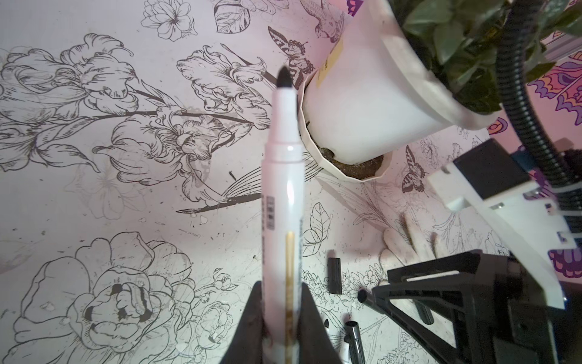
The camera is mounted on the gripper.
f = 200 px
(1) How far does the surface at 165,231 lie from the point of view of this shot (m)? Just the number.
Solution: 0.175
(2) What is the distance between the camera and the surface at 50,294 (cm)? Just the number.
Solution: 13.7
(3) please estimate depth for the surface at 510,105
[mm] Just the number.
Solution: 113
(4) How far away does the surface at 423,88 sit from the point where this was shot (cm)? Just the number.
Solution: 14.2
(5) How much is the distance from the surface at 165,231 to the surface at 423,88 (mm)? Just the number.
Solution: 224
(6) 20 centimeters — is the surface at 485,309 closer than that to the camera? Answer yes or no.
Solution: yes
